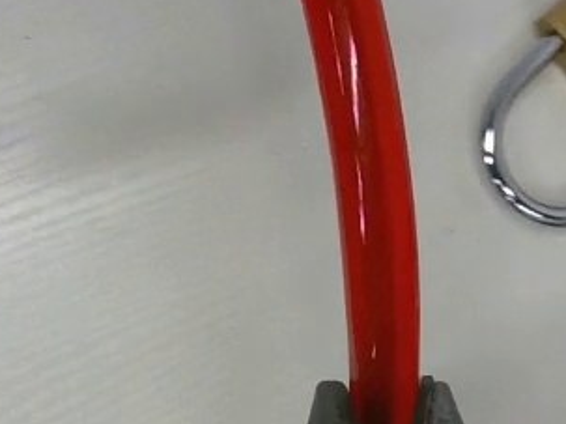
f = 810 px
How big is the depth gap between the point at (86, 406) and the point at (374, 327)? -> 110 millimeters.
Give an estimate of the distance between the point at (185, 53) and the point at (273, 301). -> 77 millimeters.
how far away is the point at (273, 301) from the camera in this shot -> 243 millimeters.
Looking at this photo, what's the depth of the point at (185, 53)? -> 249 millimeters.
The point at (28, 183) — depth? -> 238 millimeters.
